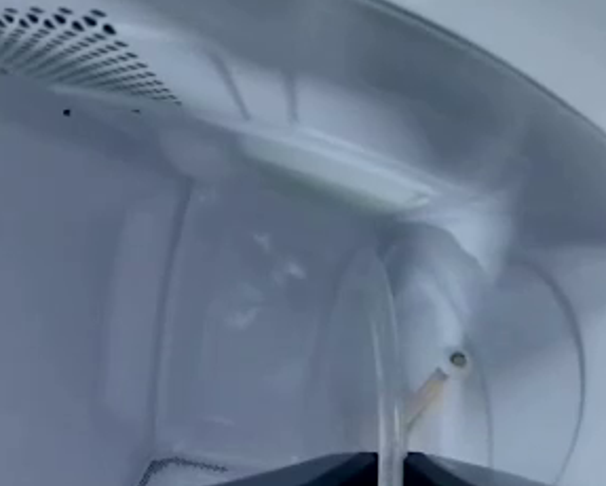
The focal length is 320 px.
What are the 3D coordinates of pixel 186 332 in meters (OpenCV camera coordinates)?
(-0.109, 0.078, 0.291)

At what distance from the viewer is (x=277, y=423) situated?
0.970ft

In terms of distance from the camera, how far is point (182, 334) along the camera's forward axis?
0.954 feet

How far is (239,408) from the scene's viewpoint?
29.5 cm

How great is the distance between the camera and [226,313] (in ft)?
0.95

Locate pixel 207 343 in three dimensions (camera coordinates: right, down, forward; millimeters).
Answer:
(-90, 89, 293)

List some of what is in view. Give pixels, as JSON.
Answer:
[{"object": "glass turntable plate", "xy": [389, 383]}]

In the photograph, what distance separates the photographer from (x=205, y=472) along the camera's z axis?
0.29m

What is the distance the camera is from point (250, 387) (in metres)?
0.30

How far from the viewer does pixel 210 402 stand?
0.29m

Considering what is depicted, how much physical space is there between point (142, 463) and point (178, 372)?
0.323 ft

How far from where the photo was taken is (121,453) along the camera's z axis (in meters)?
0.24
